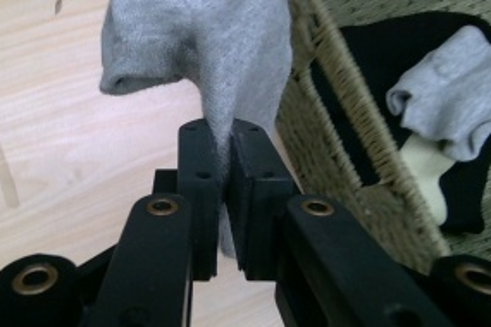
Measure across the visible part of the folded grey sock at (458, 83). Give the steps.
Physical span ≈ 7.8 cm
Edge pixels: (424, 136), (486, 41)
Span in the image = √((486 − 424)² + (136 − 41)²) = 113 px
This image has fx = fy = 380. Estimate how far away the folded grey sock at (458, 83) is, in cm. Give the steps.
Distance from the camera = focal length × physical span / span in the image = 380 × 7.8 / 113 = 26.2 cm
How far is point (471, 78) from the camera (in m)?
0.246
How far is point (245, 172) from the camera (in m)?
0.086
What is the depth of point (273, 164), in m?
0.089
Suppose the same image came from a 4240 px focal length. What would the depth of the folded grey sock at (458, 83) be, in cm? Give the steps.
Distance from the camera = focal length × physical span / span in the image = 4240 × 7.8 / 113 = 292.7 cm
